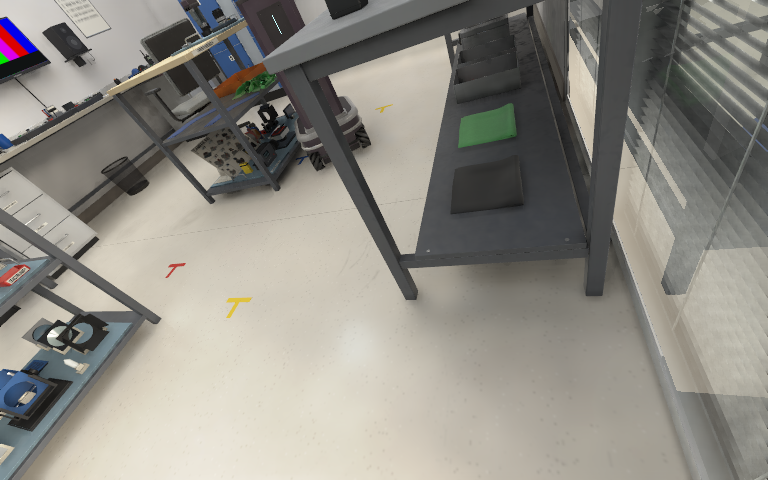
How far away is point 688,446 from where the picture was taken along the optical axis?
603mm

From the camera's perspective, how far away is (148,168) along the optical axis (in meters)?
3.58

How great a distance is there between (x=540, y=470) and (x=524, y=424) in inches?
3.49

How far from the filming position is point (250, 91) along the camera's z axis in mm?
2105

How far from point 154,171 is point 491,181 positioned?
374.9 centimetres

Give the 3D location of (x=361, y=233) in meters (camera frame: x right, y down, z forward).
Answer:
(-0.101, -0.029, 1.464)

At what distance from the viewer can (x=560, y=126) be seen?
1.17 metres

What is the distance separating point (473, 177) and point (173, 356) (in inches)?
53.71

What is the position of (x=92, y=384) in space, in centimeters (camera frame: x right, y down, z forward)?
(-114.7, 56.9, 129.0)

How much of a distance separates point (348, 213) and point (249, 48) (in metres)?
2.89

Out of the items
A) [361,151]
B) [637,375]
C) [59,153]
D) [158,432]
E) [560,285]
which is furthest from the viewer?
[59,153]

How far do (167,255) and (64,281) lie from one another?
96.4cm

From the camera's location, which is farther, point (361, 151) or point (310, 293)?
point (361, 151)

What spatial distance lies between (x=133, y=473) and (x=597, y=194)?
1.51m

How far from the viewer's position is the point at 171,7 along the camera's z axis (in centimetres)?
370.4

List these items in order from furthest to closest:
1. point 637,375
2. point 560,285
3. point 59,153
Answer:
1. point 59,153
2. point 560,285
3. point 637,375

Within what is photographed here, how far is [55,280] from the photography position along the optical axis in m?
2.35

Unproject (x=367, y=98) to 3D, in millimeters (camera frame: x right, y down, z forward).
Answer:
(-136, -1169, 2708)

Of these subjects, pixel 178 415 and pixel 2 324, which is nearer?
pixel 178 415

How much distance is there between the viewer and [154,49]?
240.1 cm

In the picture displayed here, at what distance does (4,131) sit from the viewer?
8.547 ft

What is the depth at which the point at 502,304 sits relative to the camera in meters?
0.98

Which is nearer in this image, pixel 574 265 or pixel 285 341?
pixel 574 265
